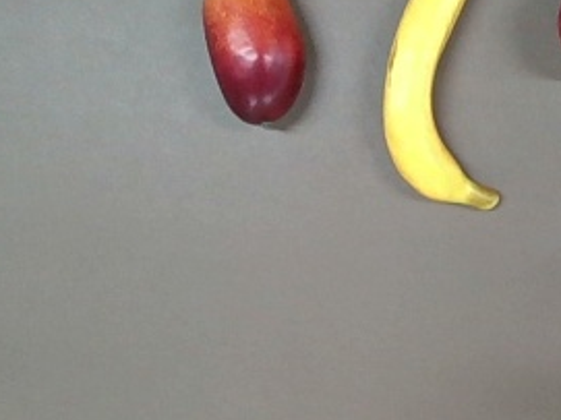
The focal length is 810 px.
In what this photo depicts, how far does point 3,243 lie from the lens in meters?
0.694

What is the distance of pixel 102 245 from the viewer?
676 mm

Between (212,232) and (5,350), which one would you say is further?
(5,350)

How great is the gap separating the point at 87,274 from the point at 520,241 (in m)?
0.348

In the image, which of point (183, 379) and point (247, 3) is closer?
point (247, 3)

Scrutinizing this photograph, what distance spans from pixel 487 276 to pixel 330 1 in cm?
23.8

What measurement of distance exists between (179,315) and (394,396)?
18.7cm

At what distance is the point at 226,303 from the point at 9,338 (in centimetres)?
18.9

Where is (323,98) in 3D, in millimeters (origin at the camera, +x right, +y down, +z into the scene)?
(35, -84, 628)

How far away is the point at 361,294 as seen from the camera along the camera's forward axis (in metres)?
0.633

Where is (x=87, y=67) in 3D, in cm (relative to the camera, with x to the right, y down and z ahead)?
(-14.5, -10.7, 66.6)

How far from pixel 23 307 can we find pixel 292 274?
227 mm

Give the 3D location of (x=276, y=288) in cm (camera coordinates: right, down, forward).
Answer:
(-0.3, 6.3, 64.8)

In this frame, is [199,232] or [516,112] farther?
[199,232]

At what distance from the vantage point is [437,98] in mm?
608

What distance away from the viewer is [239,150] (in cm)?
64.6

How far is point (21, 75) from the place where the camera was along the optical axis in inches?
26.68

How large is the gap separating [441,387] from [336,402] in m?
0.087

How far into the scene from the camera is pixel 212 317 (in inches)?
26.03

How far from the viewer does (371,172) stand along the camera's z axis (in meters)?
0.624

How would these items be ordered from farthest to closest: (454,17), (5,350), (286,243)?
(5,350), (286,243), (454,17)

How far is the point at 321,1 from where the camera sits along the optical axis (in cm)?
62.3

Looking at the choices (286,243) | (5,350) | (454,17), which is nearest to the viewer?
(454,17)
